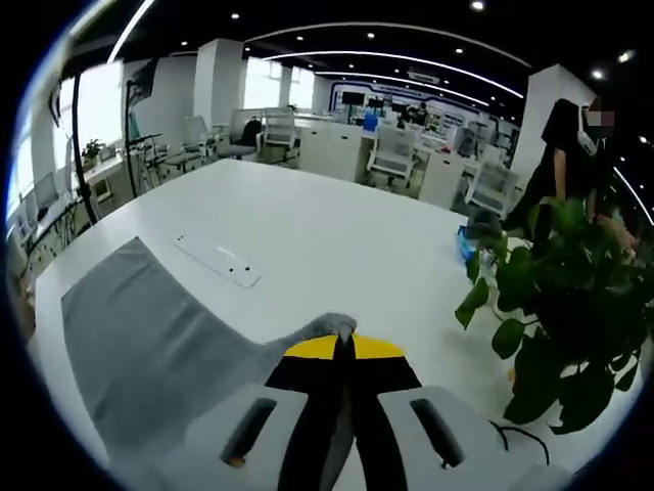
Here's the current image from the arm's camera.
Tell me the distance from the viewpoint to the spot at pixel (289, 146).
2779 mm

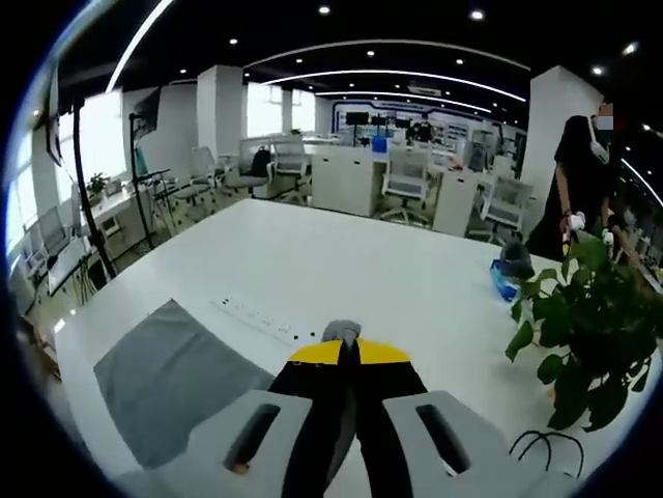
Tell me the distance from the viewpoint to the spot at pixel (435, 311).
458 mm

